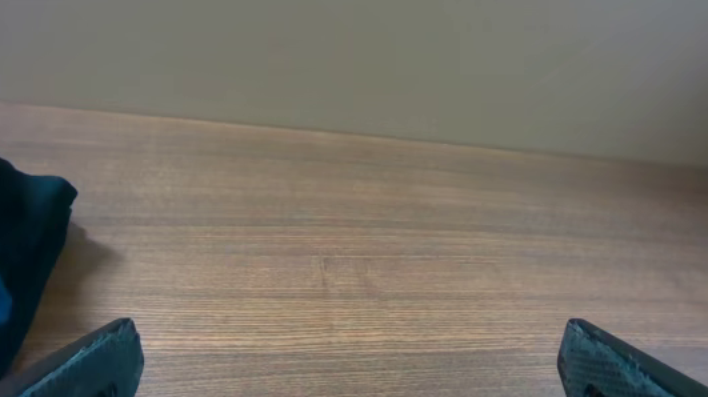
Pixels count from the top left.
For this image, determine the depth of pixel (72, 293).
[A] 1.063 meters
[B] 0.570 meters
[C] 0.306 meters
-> [C]
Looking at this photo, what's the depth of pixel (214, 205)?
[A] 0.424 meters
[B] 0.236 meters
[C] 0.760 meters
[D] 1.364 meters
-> [A]
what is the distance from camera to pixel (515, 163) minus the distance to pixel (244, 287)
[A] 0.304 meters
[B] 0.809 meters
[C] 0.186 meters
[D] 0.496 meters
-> [A]
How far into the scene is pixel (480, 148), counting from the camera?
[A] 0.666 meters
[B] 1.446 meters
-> [A]
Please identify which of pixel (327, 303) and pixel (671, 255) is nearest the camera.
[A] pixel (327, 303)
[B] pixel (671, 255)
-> [A]
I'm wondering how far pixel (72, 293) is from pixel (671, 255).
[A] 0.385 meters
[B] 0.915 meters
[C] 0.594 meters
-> [C]
